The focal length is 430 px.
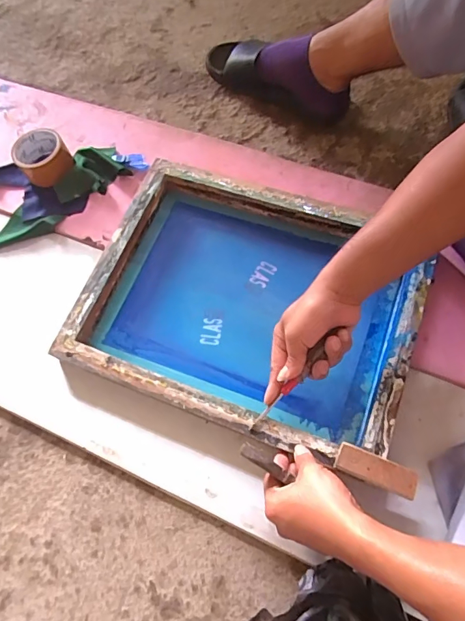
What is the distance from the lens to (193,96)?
809mm

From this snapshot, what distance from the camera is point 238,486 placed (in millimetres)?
534

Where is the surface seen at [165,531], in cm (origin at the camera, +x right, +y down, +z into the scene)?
(-8.4, 27.4, 53.5)

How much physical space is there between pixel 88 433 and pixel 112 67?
70.6 centimetres

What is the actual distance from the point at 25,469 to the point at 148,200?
0.42m

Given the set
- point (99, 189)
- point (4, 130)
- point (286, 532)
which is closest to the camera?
point (286, 532)

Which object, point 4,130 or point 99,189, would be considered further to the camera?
point 4,130

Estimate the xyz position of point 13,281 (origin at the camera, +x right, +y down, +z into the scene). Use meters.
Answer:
(-0.356, -0.047, 0.697)

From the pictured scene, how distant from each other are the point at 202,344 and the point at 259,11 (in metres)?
0.73

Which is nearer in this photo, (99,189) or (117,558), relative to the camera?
(117,558)

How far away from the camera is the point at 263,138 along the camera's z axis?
2.485 ft

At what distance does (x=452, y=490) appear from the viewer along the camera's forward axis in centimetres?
49.5

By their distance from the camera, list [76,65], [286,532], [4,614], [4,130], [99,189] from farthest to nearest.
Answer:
[76,65]
[4,130]
[99,189]
[4,614]
[286,532]

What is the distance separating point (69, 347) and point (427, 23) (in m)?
0.62

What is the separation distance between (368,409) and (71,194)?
565 mm

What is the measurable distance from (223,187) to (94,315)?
276mm

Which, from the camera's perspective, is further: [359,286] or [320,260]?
[320,260]

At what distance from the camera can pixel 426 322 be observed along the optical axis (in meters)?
0.59

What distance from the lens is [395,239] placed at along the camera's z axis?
45.4 centimetres

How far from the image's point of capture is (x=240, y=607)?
498mm

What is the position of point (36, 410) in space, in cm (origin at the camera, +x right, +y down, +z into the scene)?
(-27.9, 14.3, 61.3)

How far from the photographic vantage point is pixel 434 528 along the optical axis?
1.639 feet

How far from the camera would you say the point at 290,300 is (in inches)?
24.71
